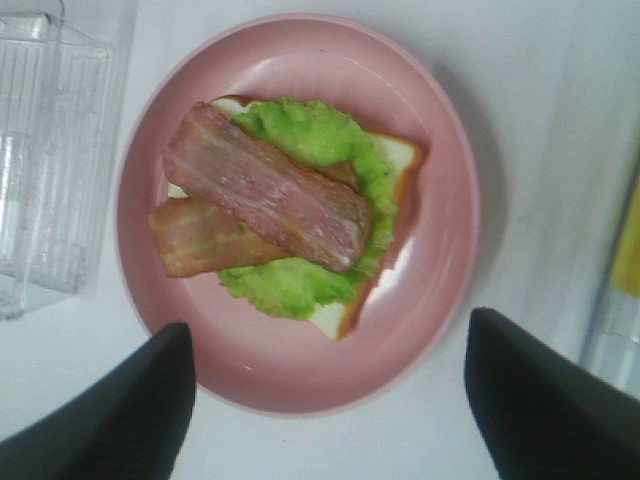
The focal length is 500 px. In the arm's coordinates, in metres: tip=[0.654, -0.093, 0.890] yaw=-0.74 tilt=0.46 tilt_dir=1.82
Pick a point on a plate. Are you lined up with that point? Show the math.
Plate: pixel (263, 364)
Going straight down, the gripper lands at: (422, 253)
Gap right in the image: about -0.087 m
Gap up in the image: about -0.069 m
Image right, in the arm's axes = (cos(yaw), sin(yaw)) = (cos(-0.74), sin(-0.74)) = (0.738, -0.674)
Image up, in the arm's axes = (-sin(yaw), cos(yaw)) = (0.674, 0.738)
Move = gap right * image right + gap up * image up = -0.087 * (0.738, -0.674) + (-0.069) * (0.674, 0.738) = (-0.111, 0.008) m
Goal = tip + move = (0.654, -0.093) + (-0.111, 0.008) = (0.543, -0.085) m
Distance to move = sqrt((-0.111)^2 + 0.008^2) = 0.111 m
Lined up (within 0.02 m)? 0.111 >= 0.02, so no
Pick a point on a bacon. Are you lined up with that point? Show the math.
Bacon: pixel (305, 212)
Going straight down, the gripper lands at: (422, 253)
Gap right in the image: about -0.054 m
Gap up in the image: about 0.021 m
Image right, in the arm's axes = (cos(yaw), sin(yaw)) = (cos(-0.74), sin(-0.74)) = (0.738, -0.674)
Image up, in the arm's axes = (-sin(yaw), cos(yaw)) = (0.674, 0.738)
Move = gap right * image right + gap up * image up = -0.054 * (0.738, -0.674) + 0.021 * (0.674, 0.738) = (-0.026, 0.052) m
Goal = tip + move = (0.654, -0.093) + (-0.026, 0.052) = (0.628, -0.041) m
Distance to move = sqrt((-0.026)^2 + 0.052^2) = 0.058 m
Lined up (within 0.02 m)? 0.058 >= 0.02, so no
